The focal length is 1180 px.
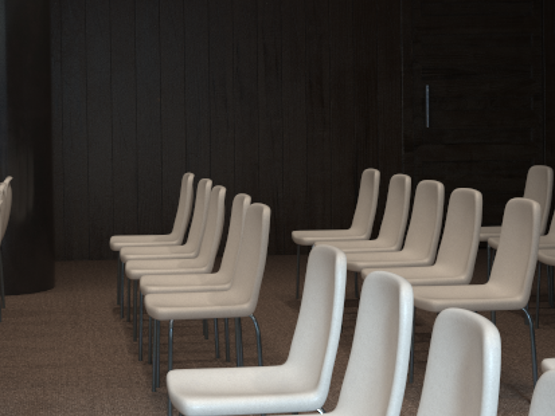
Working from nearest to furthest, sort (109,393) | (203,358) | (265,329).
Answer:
(109,393) < (203,358) < (265,329)

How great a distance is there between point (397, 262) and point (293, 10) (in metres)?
4.25

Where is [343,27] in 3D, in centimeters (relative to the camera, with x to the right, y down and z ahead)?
(57, -159, 1041)

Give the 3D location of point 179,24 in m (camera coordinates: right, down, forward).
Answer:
(-0.85, -1.59, 10.11)

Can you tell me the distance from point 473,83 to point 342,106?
1217mm

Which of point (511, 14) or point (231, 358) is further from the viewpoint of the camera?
point (511, 14)

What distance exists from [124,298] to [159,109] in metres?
2.45

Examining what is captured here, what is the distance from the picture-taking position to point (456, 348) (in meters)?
2.76

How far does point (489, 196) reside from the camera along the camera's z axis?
428 inches

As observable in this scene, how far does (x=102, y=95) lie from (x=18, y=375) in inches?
178

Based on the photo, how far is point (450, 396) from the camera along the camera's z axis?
2.78 m

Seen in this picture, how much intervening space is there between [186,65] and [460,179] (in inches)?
105

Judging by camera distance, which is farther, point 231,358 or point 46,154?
point 46,154

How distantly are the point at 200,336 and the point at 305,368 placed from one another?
9.99ft

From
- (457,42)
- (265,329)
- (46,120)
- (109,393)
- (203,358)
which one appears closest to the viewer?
(109,393)

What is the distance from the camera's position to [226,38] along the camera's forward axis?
1021 cm

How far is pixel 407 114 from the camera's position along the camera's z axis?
34.7 ft

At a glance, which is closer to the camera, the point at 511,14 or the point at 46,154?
the point at 46,154

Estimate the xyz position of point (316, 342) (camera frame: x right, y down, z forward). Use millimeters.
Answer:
(121, 437, 3927)

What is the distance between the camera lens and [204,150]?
33.7 feet

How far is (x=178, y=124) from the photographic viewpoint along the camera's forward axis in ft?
33.4

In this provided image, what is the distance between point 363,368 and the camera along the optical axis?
339 centimetres

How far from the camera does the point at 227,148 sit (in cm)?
1030
